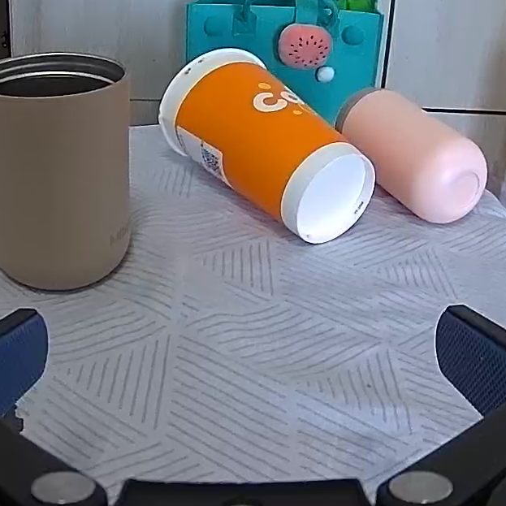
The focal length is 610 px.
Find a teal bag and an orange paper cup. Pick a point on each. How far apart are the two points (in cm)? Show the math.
Teal bag: pixel (315, 36), depth ≈ 83.8 cm
Orange paper cup: pixel (230, 114), depth ≈ 36.2 cm
Difference across the image ≈ 19.9 cm
Depth difference = 83.8 - 36.2 = 47.6 cm
Straight-line distance = sqrt(difference across the image^2 + depth difference^2) = sqrt(19.9^2 + 47.6^2) = 51.6 cm
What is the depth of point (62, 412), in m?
0.214
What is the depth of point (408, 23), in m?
1.083
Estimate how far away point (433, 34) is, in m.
1.097
